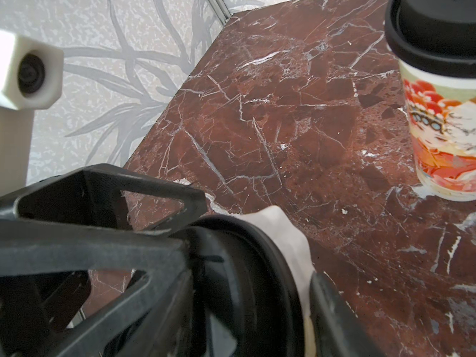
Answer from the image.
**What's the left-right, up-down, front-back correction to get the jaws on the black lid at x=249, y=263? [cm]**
Left by 0.1 centimeters, up by 0.7 centimeters, forward by 0.3 centimeters

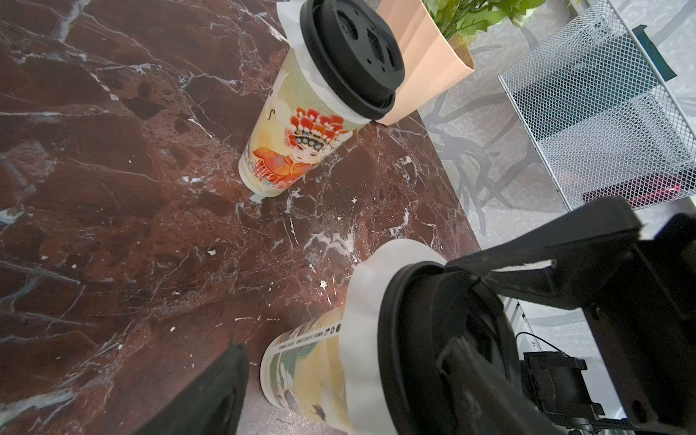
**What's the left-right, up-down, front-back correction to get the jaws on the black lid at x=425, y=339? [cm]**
Right by 3.1 centimeters, up by 0.5 centimeters, forward by 0.3 centimeters

